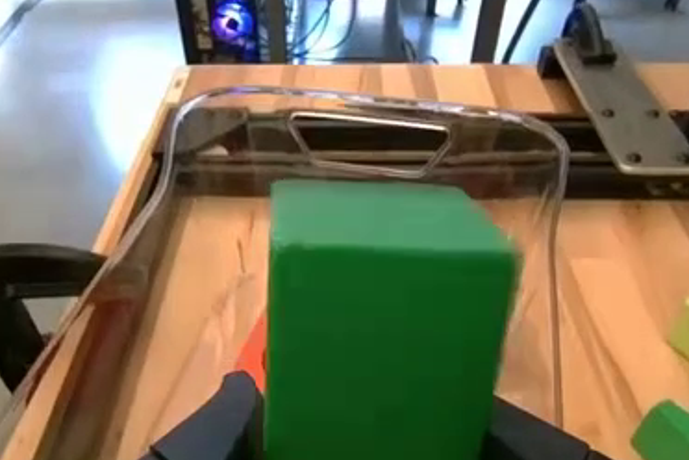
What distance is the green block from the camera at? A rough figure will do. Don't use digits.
eight centimetres
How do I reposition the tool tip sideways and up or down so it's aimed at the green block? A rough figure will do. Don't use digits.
right: zero centimetres and up: two centimetres
